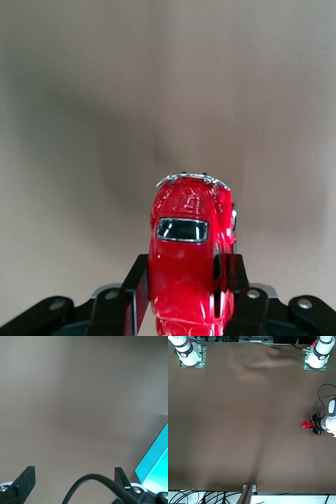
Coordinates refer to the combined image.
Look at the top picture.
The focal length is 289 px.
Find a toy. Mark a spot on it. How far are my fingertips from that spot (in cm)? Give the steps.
Where the fingertips would meet: pixel (189, 269), depth: about 16.4 cm
Toy: pixel (187, 240), depth: about 13.1 cm
Forward = object depth - fingertip depth = 13.1 - 16.4 = -3.3 cm
Right of the fingertips: about 0.1 cm
Down from the fingertips: about -2.6 cm
Total distance = sqrt(forward^2 + right^2 + down^2) = sqrt((-3.3)^2 + 0.1^2 + (-2.6)^2) = 4.2 cm
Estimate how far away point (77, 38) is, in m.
0.18
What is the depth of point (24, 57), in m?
0.19
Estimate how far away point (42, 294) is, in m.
0.25
